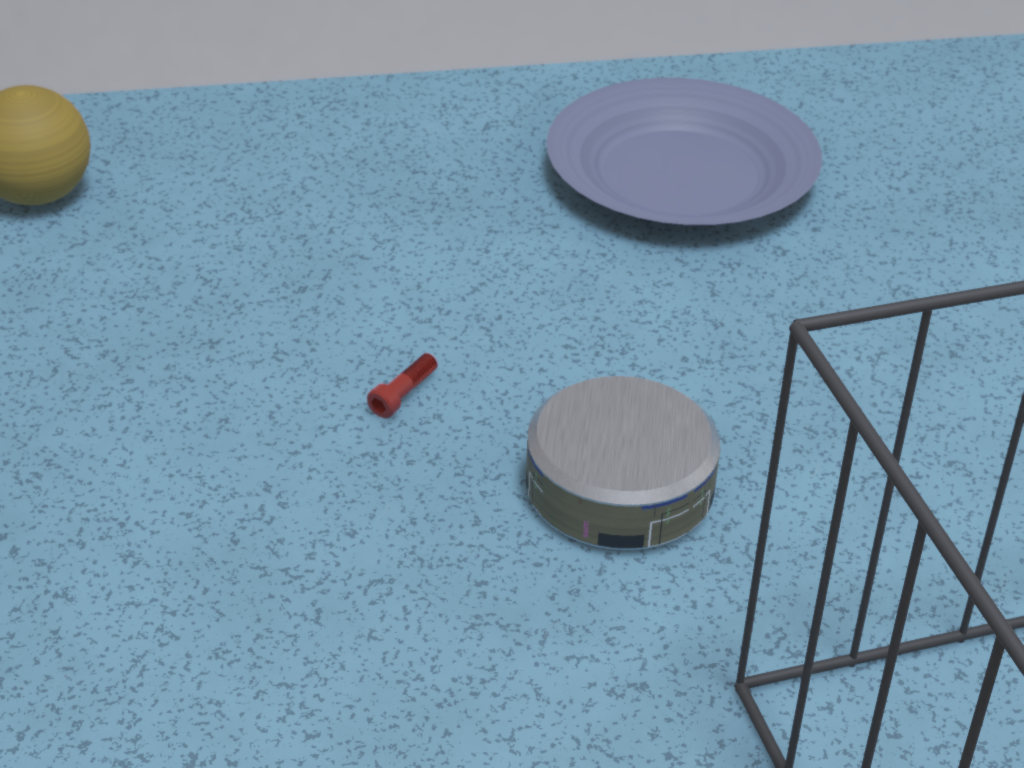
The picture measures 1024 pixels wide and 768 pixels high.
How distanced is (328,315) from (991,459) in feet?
1.086

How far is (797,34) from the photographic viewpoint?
2917 mm

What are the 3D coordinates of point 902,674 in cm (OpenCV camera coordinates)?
(15.9, 11.8, 71.9)

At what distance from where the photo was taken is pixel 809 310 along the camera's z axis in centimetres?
90.7

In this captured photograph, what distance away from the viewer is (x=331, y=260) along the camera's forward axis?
931mm

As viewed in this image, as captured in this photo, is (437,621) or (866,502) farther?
(866,502)

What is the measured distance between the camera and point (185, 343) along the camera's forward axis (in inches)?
34.44

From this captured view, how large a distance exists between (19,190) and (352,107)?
8.35 inches

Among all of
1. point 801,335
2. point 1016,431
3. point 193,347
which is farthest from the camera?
point 193,347

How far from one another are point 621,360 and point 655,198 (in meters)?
0.141

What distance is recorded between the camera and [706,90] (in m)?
1.041

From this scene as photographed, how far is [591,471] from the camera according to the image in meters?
0.757

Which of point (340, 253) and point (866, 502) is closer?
point (866, 502)

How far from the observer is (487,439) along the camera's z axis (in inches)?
32.46

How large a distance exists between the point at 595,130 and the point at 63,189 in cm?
29.9

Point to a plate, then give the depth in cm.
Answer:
(684, 151), 101.4 cm

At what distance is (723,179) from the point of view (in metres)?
0.993

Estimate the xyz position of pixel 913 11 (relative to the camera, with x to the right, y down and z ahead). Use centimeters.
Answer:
(67.8, -62.9, 298.8)

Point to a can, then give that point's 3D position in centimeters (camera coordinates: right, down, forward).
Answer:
(622,462), at (4.8, 3.4, 76.2)
